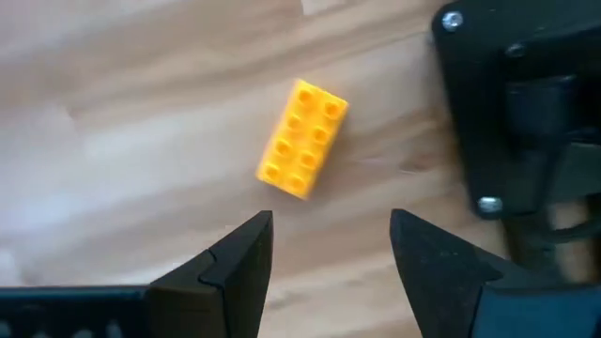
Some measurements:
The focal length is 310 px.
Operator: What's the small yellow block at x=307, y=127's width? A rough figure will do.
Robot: That'd be about 3cm.
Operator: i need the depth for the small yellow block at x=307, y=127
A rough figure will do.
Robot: About 18cm.
